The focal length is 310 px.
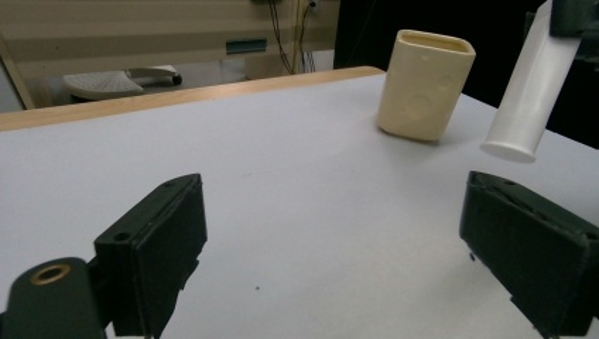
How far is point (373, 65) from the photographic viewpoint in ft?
4.435

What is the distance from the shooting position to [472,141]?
0.389 meters

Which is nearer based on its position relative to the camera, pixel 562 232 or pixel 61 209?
pixel 562 232

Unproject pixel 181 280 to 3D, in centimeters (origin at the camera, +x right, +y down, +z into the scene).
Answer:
(-3.1, 2.9, 7.9)

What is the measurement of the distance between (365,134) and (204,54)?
126.0 cm

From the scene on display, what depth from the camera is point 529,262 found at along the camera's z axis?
0.233 feet

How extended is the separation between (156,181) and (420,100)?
0.285m

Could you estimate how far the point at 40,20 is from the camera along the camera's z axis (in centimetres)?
104.5

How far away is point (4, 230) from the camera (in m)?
0.217

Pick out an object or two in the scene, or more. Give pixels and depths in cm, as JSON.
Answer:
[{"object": "cup", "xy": [424, 85], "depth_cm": 33.1}, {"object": "tube", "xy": [530, 92], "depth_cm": 15.9}]

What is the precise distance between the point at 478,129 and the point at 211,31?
1.282 m

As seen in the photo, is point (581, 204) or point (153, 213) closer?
point (153, 213)

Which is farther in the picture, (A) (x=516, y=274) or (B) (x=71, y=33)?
(B) (x=71, y=33)

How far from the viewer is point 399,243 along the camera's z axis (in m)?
0.240

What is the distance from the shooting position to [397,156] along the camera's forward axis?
0.344 m

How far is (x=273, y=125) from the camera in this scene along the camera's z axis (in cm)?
37.8

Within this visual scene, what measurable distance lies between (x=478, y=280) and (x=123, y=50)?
4.683 feet

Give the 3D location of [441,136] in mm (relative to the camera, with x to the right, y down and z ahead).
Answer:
(173, -41, 373)
